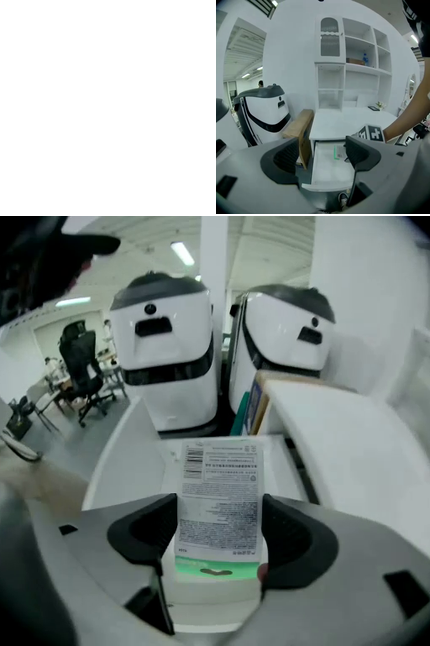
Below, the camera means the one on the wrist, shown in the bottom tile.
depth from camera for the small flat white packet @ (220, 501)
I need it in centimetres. approximately 9.8 centimetres
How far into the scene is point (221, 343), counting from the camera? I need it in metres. approximately 0.926 metres
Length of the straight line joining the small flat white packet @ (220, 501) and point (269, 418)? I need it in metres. approximately 0.252 metres
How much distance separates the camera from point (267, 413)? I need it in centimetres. approximately 28.8 centimetres
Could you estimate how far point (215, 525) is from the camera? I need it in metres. approximately 0.095 metres
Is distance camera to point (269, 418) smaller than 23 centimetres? no
